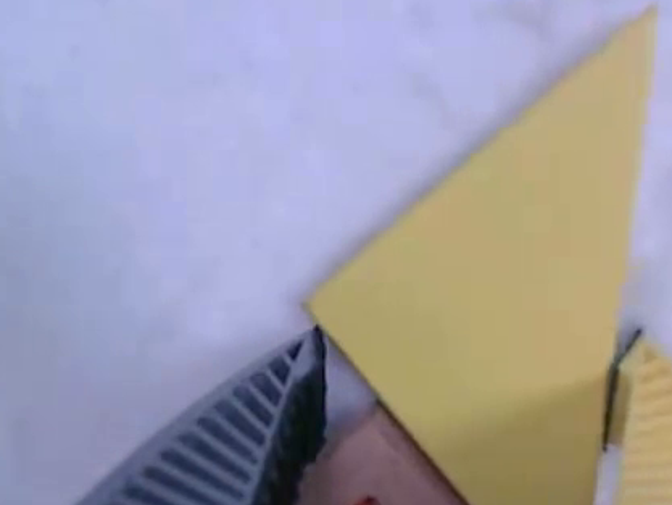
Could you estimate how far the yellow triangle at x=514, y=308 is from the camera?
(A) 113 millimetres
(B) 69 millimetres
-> A
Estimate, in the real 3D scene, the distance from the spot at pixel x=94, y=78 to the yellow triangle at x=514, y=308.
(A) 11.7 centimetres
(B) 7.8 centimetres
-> B
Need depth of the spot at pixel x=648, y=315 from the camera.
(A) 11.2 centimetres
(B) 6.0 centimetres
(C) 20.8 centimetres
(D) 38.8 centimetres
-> A
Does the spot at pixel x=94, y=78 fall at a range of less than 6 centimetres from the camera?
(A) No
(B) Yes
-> A
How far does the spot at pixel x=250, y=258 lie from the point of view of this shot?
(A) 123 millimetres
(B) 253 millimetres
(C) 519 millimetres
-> A
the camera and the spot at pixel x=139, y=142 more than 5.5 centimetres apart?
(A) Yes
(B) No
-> A
